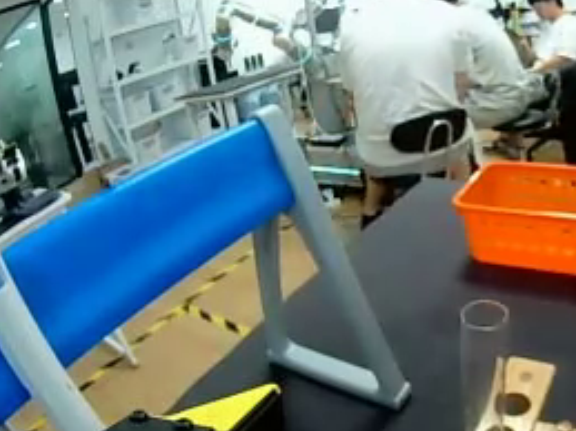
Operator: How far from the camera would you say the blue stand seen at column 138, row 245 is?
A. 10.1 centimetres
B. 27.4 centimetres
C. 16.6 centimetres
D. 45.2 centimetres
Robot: B. 27.4 centimetres
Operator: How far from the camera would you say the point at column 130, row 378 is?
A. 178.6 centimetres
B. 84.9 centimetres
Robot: A. 178.6 centimetres
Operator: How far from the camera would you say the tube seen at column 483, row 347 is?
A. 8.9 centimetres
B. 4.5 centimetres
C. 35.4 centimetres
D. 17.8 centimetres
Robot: D. 17.8 centimetres
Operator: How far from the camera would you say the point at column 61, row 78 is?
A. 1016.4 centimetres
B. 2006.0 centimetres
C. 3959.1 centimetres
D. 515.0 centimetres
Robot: D. 515.0 centimetres
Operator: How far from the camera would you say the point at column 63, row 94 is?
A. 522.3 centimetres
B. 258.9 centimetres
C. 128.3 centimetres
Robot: A. 522.3 centimetres
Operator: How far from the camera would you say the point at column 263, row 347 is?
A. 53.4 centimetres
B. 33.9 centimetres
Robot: A. 53.4 centimetres
